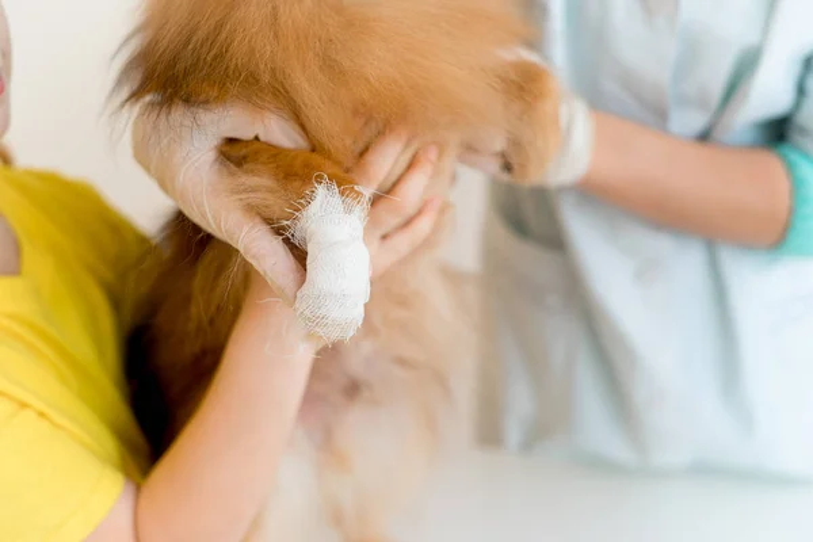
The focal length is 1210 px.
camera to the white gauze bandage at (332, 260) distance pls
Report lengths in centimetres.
70.9 cm
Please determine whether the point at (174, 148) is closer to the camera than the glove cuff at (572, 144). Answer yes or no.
Yes
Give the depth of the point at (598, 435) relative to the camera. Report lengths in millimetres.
1132 mm
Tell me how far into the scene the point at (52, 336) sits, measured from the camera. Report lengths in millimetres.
878 mm
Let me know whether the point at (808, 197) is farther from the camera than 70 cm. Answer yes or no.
Yes
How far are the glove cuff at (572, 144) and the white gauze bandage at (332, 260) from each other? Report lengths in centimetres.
27.5 cm
